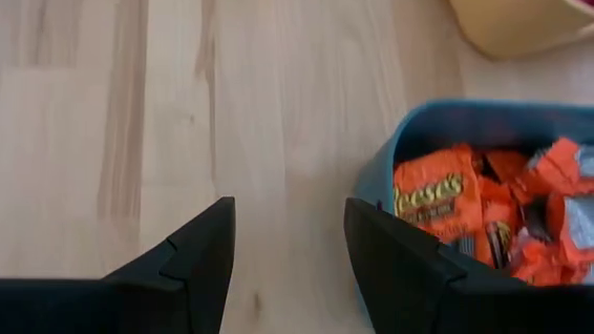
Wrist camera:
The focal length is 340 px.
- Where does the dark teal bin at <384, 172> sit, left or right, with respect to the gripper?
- Right, as far as I can tell.
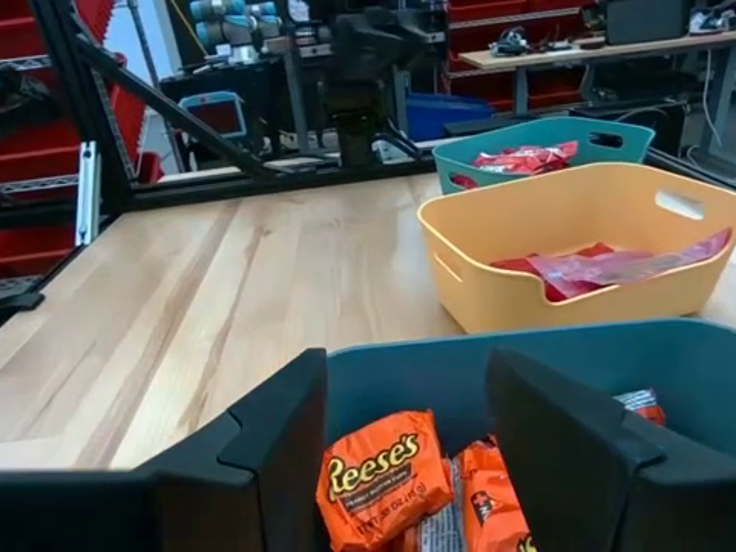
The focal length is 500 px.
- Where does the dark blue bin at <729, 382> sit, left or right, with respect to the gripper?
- Right, as far as I can tell.
